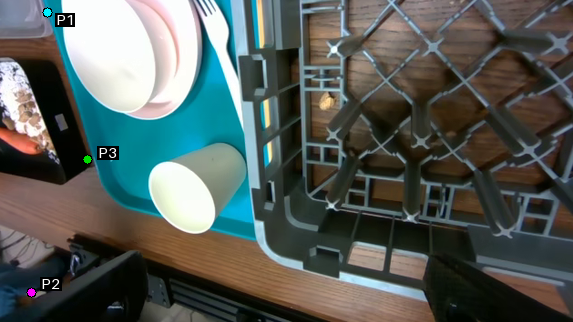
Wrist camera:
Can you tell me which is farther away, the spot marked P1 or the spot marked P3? the spot marked P3
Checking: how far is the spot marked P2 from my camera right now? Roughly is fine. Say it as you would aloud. one hundred sixty-one centimetres
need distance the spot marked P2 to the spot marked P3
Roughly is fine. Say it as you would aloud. one hundred seventy-four centimetres
